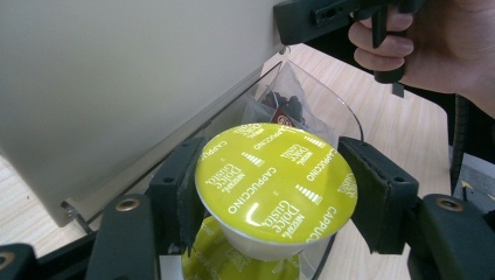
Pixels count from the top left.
**How wide is the yellow-green lid near x=277, y=189 where the fingers would close on it?**
4.8 cm

**Camera distance of the yellow-green lid near x=277, y=189?**
6.8 cm

